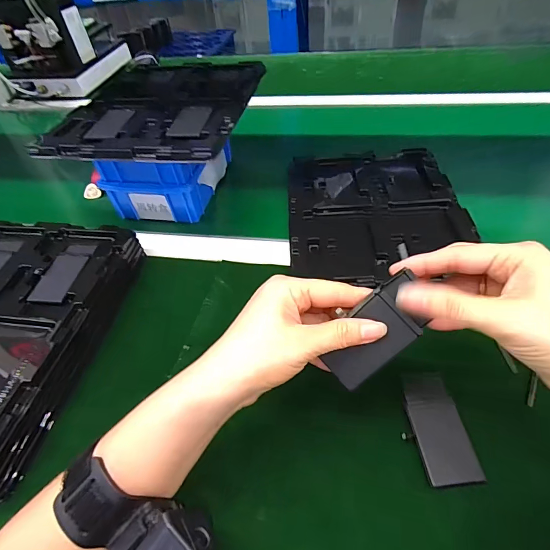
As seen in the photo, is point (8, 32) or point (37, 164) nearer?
point (8, 32)

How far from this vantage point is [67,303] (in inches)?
13.91

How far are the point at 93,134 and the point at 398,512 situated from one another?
0.470 meters

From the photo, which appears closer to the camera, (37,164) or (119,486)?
(119,486)

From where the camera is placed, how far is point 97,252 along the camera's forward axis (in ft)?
1.319

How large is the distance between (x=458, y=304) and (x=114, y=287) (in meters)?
0.336

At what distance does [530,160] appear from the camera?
2.223 ft

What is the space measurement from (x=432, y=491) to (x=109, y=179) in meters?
0.486

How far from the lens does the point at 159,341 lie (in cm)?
36.8

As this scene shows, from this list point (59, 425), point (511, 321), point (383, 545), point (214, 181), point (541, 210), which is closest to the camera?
point (511, 321)

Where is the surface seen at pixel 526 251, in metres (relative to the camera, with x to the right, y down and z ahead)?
(0.147, -0.014, 0.207)

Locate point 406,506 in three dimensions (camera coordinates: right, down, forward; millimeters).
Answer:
(95, 167, 257)

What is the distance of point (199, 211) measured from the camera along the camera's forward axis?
0.492 m

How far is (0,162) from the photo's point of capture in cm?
84.5

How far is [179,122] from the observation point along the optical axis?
409mm

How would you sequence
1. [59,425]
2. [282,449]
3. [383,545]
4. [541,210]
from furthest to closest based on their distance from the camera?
[541,210]
[59,425]
[282,449]
[383,545]

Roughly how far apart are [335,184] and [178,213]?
22.5cm

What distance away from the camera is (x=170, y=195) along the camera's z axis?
0.469 metres

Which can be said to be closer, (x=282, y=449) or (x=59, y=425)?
(x=282, y=449)

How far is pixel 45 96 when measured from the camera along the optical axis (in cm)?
84.5

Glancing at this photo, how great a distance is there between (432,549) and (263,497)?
119 millimetres

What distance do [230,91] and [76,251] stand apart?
0.902 feet

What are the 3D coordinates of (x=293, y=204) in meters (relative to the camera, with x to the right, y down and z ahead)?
(0.025, -0.096, 0.487)
